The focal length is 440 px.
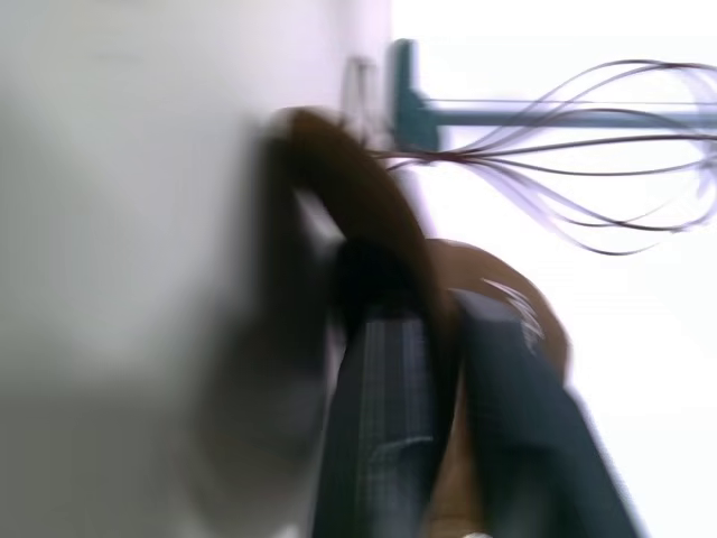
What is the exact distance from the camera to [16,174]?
0.062m

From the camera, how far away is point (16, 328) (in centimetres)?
6.3

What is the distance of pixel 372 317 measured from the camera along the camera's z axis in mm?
76

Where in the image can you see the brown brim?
(370,224)

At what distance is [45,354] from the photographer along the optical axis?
6.8cm

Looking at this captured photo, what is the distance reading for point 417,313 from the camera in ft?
0.255

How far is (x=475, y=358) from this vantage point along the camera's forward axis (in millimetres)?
69
